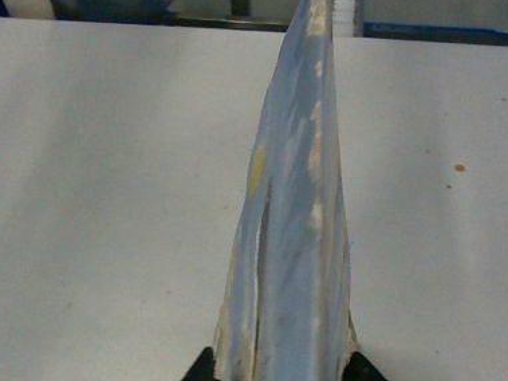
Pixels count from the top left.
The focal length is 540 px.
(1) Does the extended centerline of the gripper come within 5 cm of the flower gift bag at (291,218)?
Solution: yes
